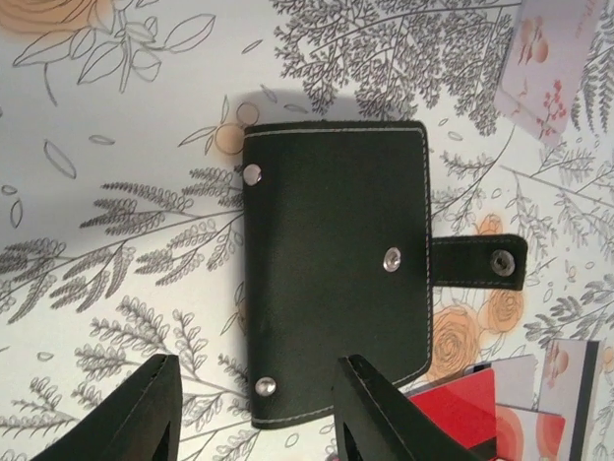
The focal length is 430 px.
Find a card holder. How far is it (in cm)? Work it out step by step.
Position in the image: (346, 259)
Edges: (245, 276), (525, 267)
Size in the image = sqrt((525 - 245)^2 + (276 - 267)^2) = 280 px
True size ≈ 9.9 cm
Distance from the camera = focal length * true size / size in the image = 430 * 9.9 / 280 = 15.2 cm
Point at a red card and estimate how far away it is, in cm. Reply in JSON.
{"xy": [457, 404], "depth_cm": 20.0}
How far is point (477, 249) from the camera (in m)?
0.160
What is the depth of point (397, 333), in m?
0.166
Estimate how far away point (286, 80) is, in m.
0.155
